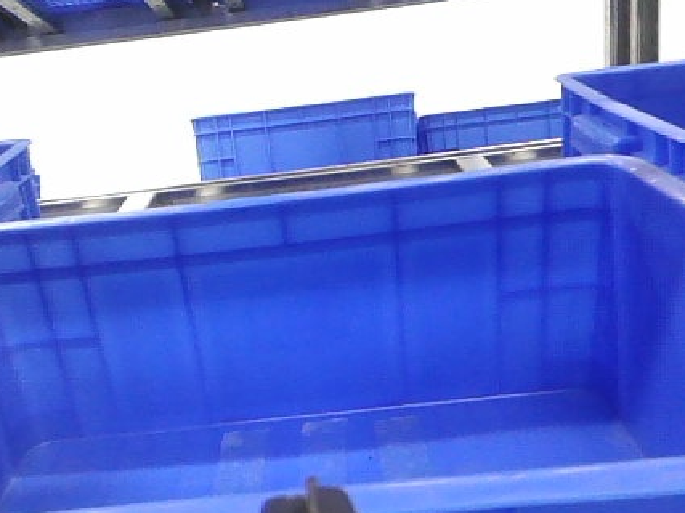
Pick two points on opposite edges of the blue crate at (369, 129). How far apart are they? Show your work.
Actual size ≈ 42.9 cm
Edges: (197, 150), (414, 123)
Size in pixels = √((414 − 197)² + (150 − 123)²) = 219 px
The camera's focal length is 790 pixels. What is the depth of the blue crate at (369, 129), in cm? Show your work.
Distance from the camera = focal length × actual size ÷ size in pixels = 790 × 42.9 ÷ 219 = 154.8 cm
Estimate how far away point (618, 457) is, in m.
0.473
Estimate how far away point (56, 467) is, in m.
0.535
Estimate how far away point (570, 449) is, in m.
0.487
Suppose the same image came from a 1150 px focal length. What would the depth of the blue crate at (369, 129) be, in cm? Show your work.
Distance from the camera = focal length × actual size ÷ size in pixels = 1150 × 42.9 ÷ 219 = 225.3 cm
